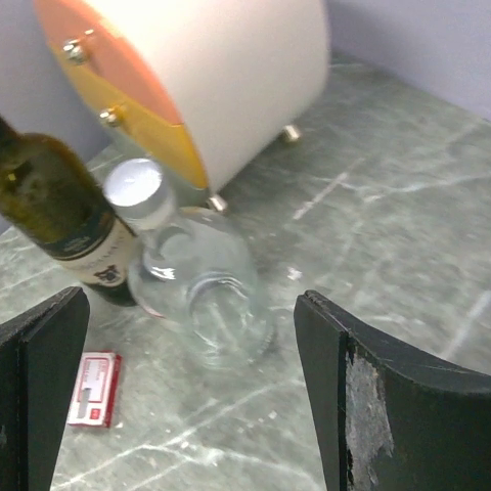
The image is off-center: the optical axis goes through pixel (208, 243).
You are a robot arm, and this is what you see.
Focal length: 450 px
1. Find the displacement vector from the gripper fingertips to the dark bottle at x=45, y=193, in mm, with components along the camera axes, x right, y down, z forward.
[-113, -55, 175]
